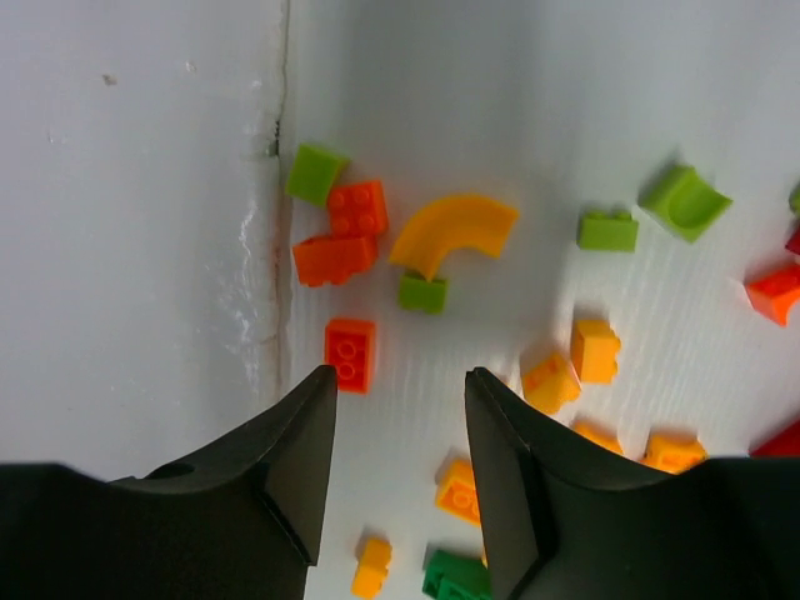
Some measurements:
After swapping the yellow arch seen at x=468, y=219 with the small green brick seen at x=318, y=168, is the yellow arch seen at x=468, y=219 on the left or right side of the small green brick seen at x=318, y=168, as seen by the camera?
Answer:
left
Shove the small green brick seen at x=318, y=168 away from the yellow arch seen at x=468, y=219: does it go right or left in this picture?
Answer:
left
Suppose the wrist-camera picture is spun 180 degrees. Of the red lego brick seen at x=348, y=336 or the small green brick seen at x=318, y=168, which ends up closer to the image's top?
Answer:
the red lego brick
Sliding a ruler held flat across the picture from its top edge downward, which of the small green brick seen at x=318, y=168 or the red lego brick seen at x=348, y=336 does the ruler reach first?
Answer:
the small green brick
